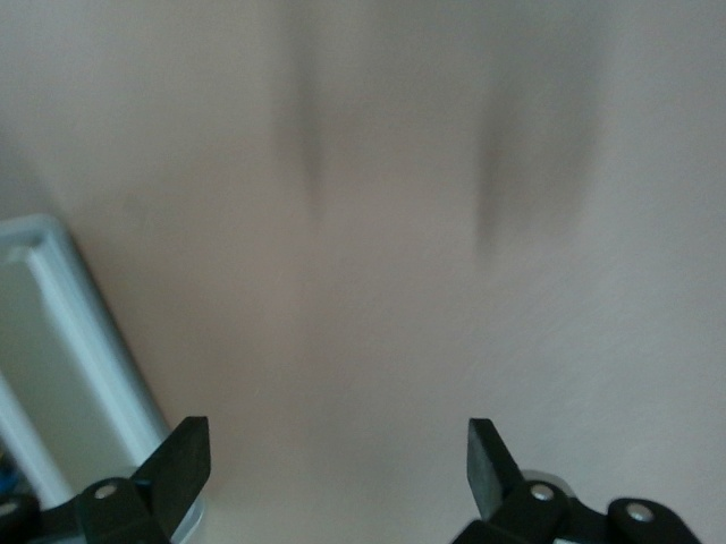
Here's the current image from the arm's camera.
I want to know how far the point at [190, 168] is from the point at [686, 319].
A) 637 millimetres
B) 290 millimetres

B) 290 millimetres

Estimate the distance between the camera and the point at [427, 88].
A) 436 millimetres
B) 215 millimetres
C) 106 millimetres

B) 215 millimetres

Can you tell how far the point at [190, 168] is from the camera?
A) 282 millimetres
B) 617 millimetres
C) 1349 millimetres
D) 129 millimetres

A) 282 millimetres

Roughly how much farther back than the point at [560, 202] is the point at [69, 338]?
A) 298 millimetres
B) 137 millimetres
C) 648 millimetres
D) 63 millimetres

B) 137 millimetres

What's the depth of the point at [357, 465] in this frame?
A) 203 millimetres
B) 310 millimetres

B) 310 millimetres

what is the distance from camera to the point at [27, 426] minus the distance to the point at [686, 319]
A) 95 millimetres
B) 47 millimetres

A) 95 millimetres

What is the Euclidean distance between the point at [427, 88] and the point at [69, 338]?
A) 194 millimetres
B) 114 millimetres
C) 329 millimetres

C) 329 millimetres

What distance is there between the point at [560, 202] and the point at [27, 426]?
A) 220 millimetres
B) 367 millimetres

B) 367 millimetres

